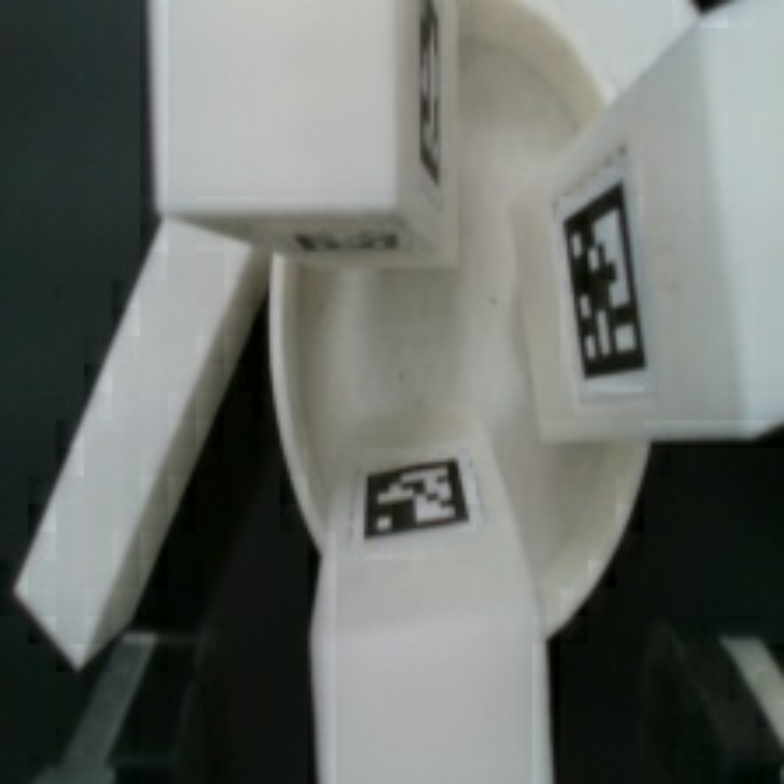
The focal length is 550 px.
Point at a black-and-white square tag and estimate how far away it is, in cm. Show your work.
Pixel: (421, 495)
Edge pixels: (364, 506), (468, 489)
Size in pixels = √((468 - 364)² + (506 - 489)²) = 105 px
True size ≈ 2.1 cm
Depth = focal length · true size / size in pixels = 550 · 2.1 / 105 = 11.0 cm
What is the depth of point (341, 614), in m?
0.09
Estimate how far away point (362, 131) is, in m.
0.08
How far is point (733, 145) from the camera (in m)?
0.08
